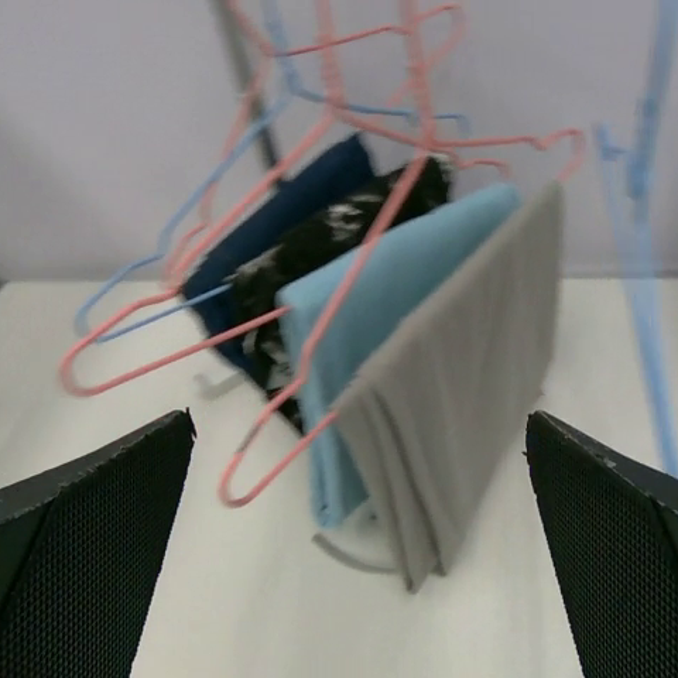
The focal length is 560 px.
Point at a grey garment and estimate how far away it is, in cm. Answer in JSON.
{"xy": [432, 410], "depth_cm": 39.6}
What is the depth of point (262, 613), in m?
0.516
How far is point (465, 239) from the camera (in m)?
0.462
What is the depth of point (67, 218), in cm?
86.6
